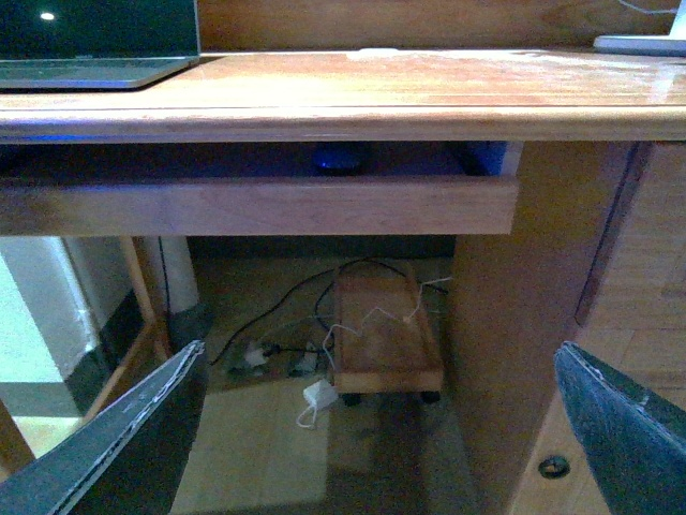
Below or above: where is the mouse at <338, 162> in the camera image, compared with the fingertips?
Above.

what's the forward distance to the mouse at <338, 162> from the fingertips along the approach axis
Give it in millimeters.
Around 288 mm.

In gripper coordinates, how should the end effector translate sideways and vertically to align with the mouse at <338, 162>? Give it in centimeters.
Left by 1.3 cm, down by 4.1 cm.

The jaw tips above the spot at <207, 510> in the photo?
Yes.

